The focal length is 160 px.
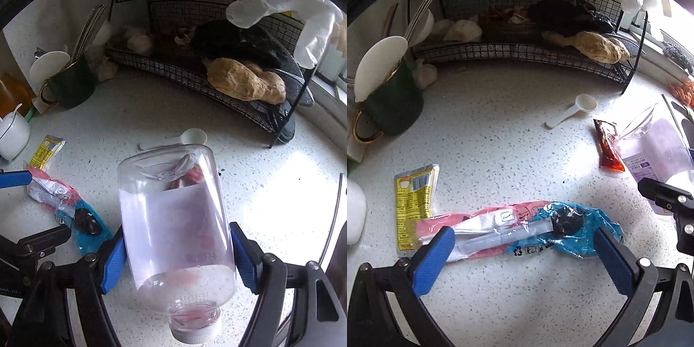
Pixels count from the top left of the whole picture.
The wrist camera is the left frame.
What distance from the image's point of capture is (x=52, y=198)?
0.163 meters

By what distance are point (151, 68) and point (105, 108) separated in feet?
0.372

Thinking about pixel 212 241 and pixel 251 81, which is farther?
pixel 251 81

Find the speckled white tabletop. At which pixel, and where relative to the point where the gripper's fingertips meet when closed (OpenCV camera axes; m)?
(273,187), offset (0.109, -0.028, 0.037)

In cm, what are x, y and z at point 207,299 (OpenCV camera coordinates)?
(2.2, 8.3, 8.4)

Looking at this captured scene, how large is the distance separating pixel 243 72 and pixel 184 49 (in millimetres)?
141

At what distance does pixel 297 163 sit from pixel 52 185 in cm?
32.7

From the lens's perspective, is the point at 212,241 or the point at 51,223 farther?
the point at 51,223

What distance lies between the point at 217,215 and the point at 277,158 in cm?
14.5

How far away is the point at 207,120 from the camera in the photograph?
21.3 cm

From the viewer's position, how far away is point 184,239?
95mm

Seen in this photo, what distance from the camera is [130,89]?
26.2cm

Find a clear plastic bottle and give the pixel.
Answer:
[176,222]

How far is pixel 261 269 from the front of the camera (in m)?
0.064

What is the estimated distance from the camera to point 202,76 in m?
0.214

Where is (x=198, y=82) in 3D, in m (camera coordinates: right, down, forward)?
(0.037, -0.140, 0.221)

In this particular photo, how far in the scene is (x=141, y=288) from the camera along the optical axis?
88 millimetres

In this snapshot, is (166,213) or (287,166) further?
(287,166)

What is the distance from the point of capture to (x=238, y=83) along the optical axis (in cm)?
14.1
